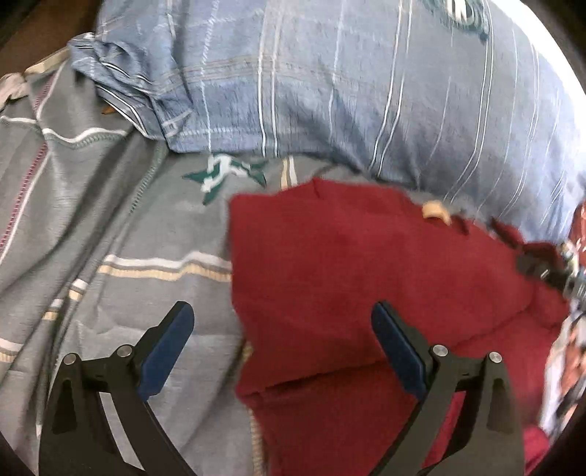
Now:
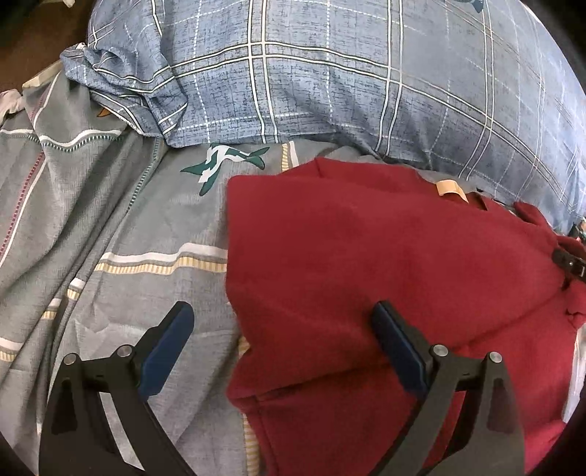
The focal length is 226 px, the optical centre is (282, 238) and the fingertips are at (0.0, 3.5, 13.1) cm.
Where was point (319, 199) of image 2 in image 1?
[317, 217]
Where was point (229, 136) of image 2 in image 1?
[231, 146]
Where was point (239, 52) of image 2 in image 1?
[250, 65]
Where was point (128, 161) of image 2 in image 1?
[132, 164]
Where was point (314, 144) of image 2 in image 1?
[312, 161]
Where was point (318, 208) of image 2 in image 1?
[316, 225]
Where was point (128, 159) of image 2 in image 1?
[131, 161]
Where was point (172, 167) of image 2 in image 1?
[173, 172]
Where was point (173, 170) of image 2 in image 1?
[174, 175]
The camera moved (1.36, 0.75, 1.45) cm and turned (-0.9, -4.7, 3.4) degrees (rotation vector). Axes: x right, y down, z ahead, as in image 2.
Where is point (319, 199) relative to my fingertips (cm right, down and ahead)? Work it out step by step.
Match in image 1: (317, 217)
Lens distortion: small
Corrected for the turn = (317, 217) rotated by (0.9, 4.7, -3.4) degrees = (335, 210)
Disparity in x = 335 - 319 = 16 px
Pixels from centre = 335 - 282 = 53 px
Depth = (focal length * move right - pixels from centre * move ahead) / disparity = (226 * 1.36 - 53 * 1.45) / 16 = (307.36 - 76.85) / 16 = 230.51 / 16 = 14.4 cm
Right of the camera = (x - centre x) * depth / focal length = (319 - 282) * 14.4 / 226 = 2.4 cm
Down from the camera = (y - centre y) * depth / focal length = (199 - 238) * 14.4 / 226 = -2.5 cm
Offset = (right, down, depth) - fingertips = (2.4, -2.5, 14.4) - (0.0, 3.5, 13.1) = (2.4, -6.0, 1.3) cm
Between the fingers? no
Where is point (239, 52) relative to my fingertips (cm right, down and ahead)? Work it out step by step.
Match in image 1: (250, 65)
Lens distortion: too large to triangulate
Estimated depth ≈ 17.1 cm
Right of the camera ≈ -4.4 cm
Down from the camera ≈ -19.1 cm
Offset = (right, down, depth) - fingertips = (-4.4, -19.1, 17.1) - (0.0, 3.5, 13.1) = (-4.4, -22.6, 4.0) cm
Between the fingers? no
